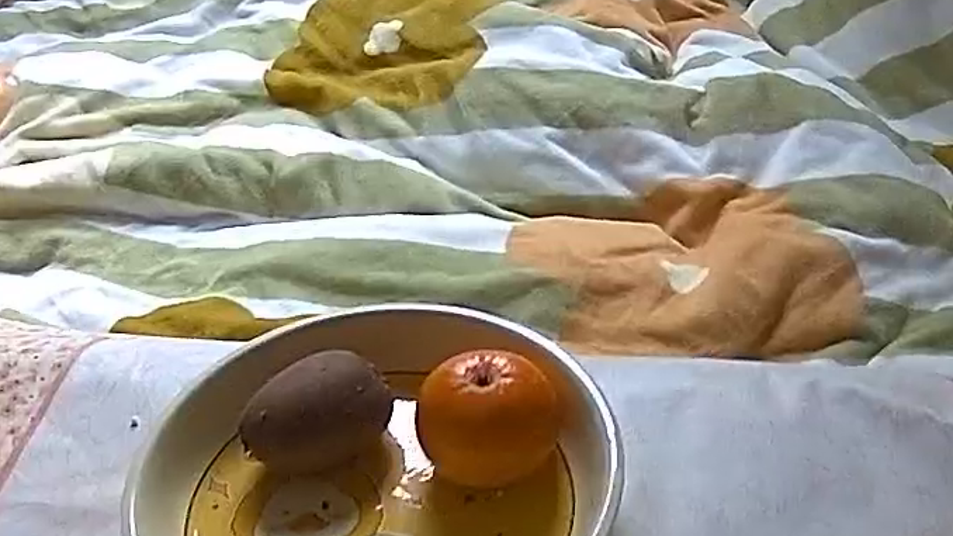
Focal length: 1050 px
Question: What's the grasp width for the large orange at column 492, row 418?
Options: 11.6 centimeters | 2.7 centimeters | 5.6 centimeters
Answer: 5.6 centimeters

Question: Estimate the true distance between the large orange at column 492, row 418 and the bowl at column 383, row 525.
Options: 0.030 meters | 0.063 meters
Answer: 0.063 meters

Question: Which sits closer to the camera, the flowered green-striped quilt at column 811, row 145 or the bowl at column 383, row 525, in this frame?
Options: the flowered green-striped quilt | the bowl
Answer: the bowl

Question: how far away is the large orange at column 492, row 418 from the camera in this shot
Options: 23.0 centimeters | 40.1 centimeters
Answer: 40.1 centimeters

